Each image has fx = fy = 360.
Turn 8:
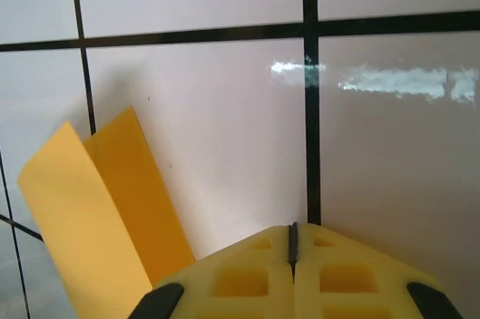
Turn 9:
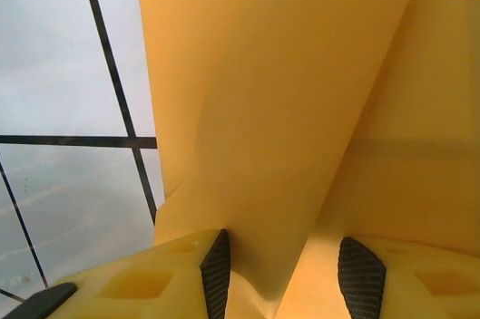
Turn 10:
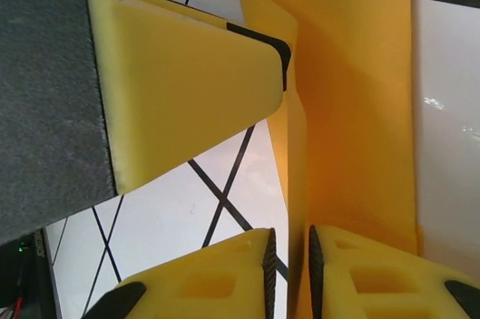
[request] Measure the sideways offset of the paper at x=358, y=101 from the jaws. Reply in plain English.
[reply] Lining my fingers up with the paper at x=358, y=101 takes a sideways move of 2.0 cm right.
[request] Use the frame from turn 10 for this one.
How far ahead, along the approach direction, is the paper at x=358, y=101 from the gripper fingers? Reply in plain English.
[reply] For the fingertips to be even with the paper at x=358, y=101, the arm must advance 3.2 cm.
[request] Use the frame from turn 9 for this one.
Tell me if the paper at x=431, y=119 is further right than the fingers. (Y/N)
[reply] Y
